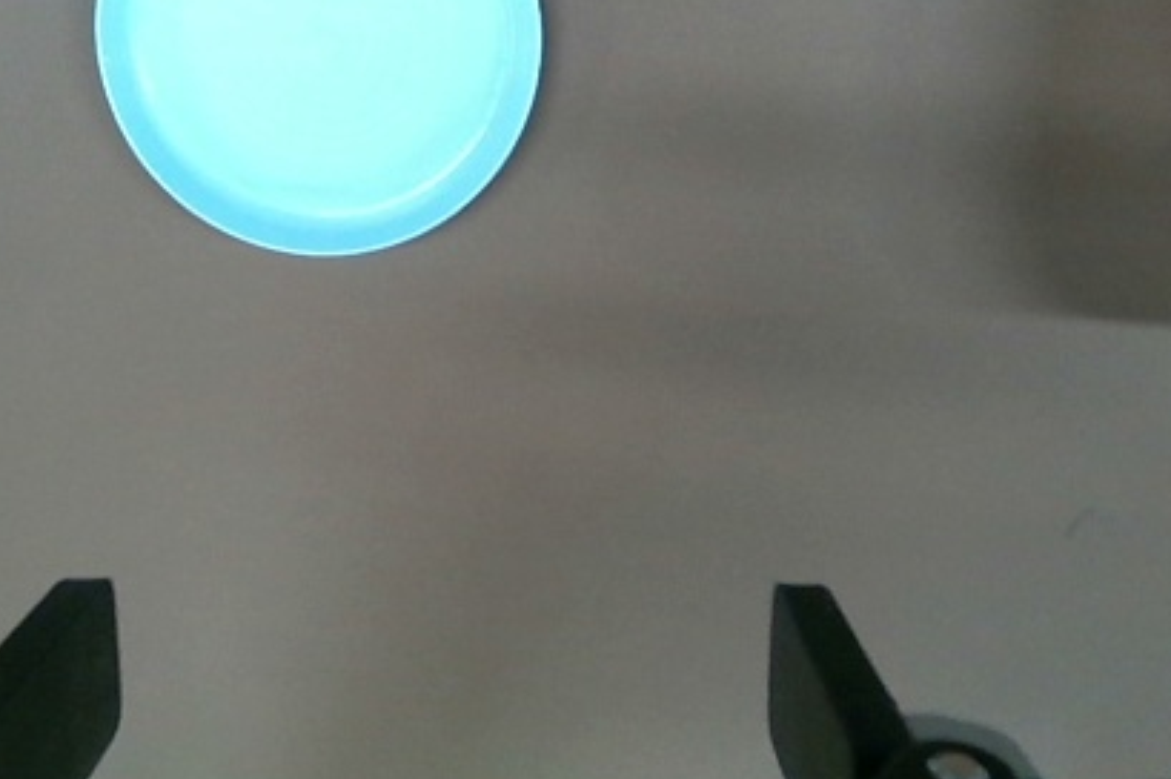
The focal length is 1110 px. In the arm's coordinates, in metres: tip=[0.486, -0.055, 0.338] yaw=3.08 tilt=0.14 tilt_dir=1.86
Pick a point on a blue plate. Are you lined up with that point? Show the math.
Blue plate: at (322, 21)
Going straight down, the gripper lands at: (452, 211)
Gap right in the image: about -0.053 m
Gap up in the image: about 0.082 m
Image right, in the arm's axes = (cos(yaw), sin(yaw)) = (cos(3.08), sin(3.08)) = (-0.998, 0.062)
Image up, in the arm's axes = (-sin(yaw), cos(yaw)) = (-0.062, -0.998)
Move = gap right * image right + gap up * image up = -0.053 * (-0.998, 0.062) + 0.082 * (-0.062, -0.998) = (0.048, -0.085) m
New position = tip + move = (0.486, -0.055) + (0.048, -0.085) = (0.534, -0.140) m
Length of the move = sqrt(0.048^2 + (-0.085)^2) = 0.098 m
Lined up (within 0.02 m)? 0.098 >= 0.02, so no
